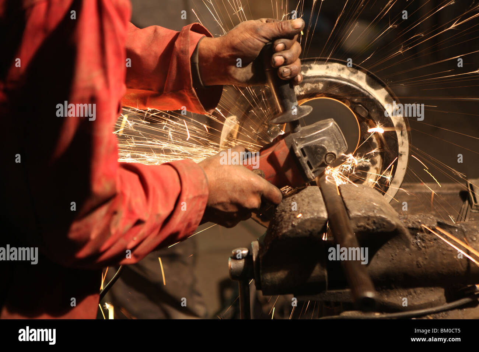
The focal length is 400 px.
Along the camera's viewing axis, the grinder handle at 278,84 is 50.6 cm out.
